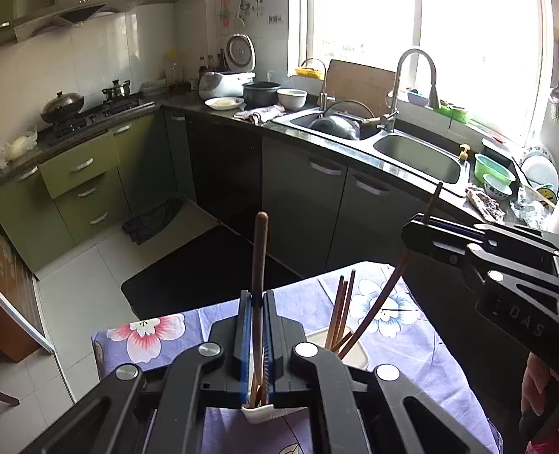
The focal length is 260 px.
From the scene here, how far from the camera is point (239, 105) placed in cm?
124.8

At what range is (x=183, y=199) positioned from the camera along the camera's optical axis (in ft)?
6.362

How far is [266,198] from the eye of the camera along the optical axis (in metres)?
1.255

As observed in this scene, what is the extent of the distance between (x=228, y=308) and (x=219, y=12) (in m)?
1.998

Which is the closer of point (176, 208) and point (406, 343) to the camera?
point (406, 343)

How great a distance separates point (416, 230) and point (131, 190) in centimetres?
182.9

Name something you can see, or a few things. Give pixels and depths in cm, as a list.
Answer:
- purple floral cloth (407, 339): 42.4 cm
- dark chopstick (259, 280): 11.5 cm

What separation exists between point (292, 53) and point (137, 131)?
1.085 m

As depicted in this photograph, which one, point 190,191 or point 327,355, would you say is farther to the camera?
point 190,191

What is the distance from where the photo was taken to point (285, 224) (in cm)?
125.7

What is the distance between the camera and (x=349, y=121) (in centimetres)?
111.6

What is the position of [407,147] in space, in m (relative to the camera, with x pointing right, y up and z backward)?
(0.592, 0.366, -1.061)

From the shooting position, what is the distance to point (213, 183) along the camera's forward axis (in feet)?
4.973

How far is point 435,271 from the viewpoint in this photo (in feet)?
2.628

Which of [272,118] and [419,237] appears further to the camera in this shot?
[272,118]

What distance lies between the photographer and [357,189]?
877mm

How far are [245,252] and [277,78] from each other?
1.045 m

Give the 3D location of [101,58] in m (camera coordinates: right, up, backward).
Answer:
(-1.301, 1.312, -1.329)
